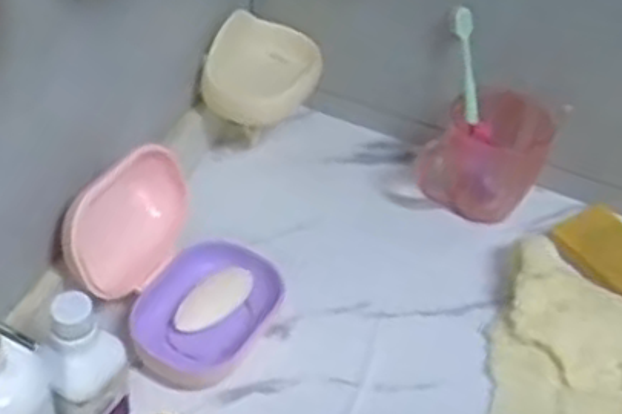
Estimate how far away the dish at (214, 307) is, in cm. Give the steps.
Edge pixels: (250, 249), (150, 376)
Real size: about 12.9 cm
Size in pixels = sqrt((250 - 150)^2 + (376 - 249)^2) = 162 px
Focal length: about 930 px
Distance from the camera = focal length * real size / size in pixels = 930 * 12.9 / 162 = 74.1 cm
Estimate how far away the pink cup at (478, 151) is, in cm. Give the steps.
Edge pixels: (533, 98), (448, 211)
Real size: about 13.0 cm
Size in pixels = sqrt((533 - 448)^2 + (211 - 98)^2) = 141 px
Distance from the camera = focal length * real size / size in pixels = 930 * 13.0 / 141 = 85.7 cm
